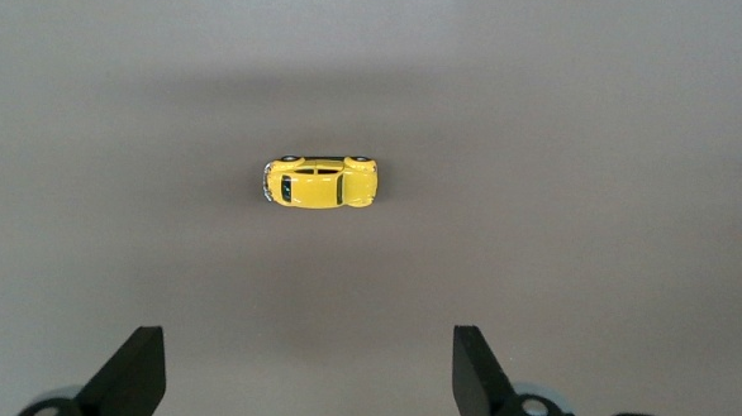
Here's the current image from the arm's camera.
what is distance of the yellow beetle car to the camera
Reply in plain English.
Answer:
Depth: 44.8 centimetres.
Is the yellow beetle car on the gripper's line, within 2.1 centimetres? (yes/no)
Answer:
Yes
